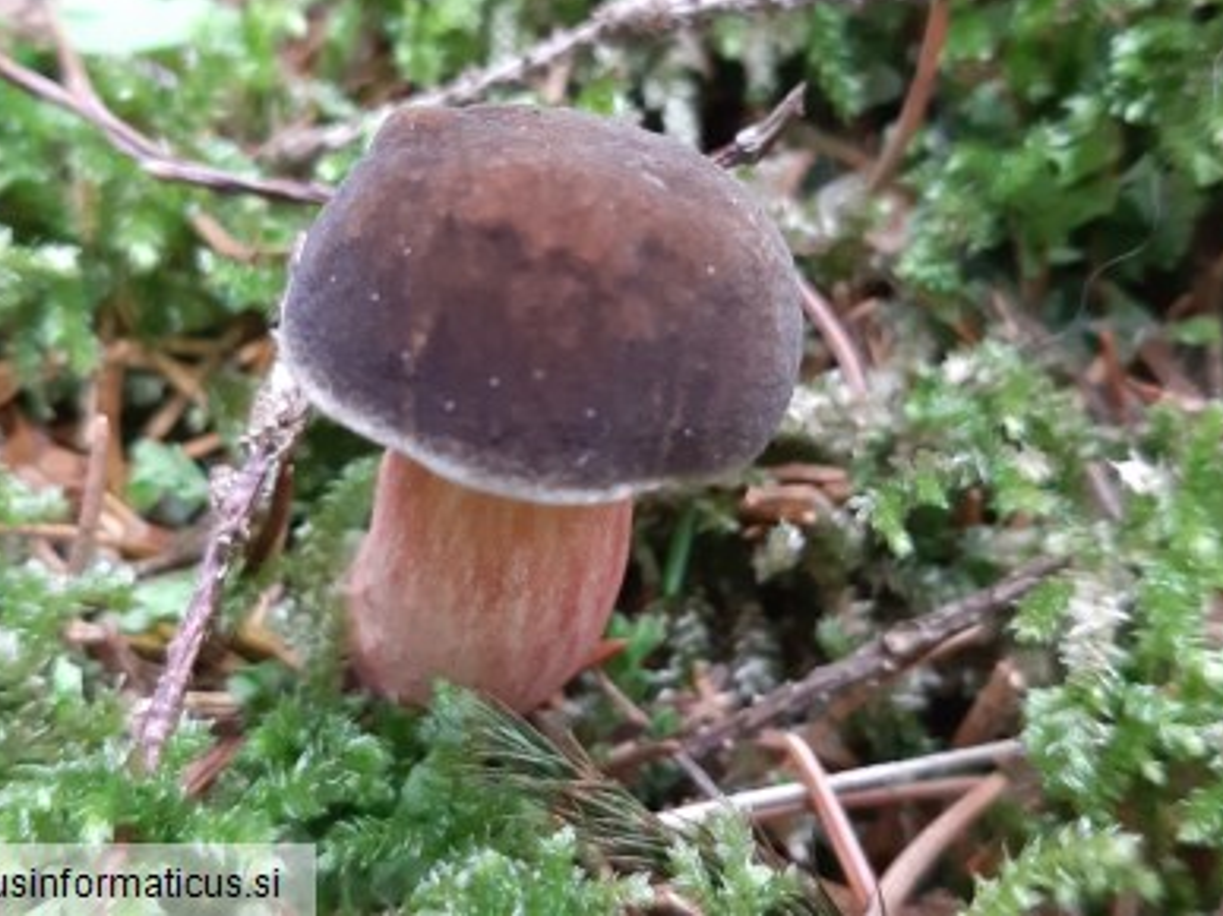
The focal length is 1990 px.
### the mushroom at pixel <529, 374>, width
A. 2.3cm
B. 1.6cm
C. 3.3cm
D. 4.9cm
D

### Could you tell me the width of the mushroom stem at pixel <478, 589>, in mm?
25mm

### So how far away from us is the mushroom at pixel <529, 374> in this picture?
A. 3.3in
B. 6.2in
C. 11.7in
B

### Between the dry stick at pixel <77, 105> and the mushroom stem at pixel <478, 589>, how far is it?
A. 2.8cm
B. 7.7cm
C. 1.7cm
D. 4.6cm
B

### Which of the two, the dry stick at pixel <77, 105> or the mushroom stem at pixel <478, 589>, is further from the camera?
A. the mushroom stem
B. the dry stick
B

